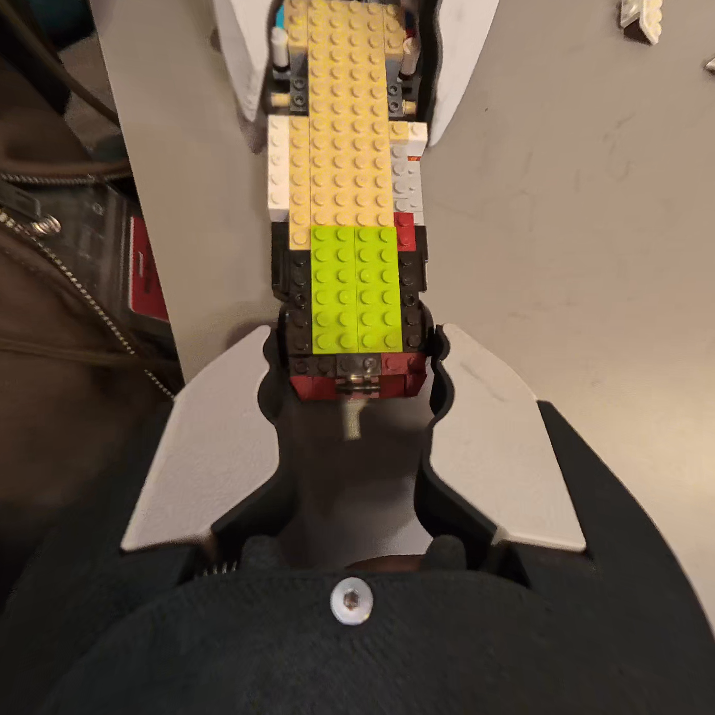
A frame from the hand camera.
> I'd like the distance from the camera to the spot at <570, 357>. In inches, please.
about 6.0 inches
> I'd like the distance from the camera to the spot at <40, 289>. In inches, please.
about 4.8 inches
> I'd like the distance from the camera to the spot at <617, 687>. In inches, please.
about 1.7 inches
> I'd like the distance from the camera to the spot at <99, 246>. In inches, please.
about 5.7 inches
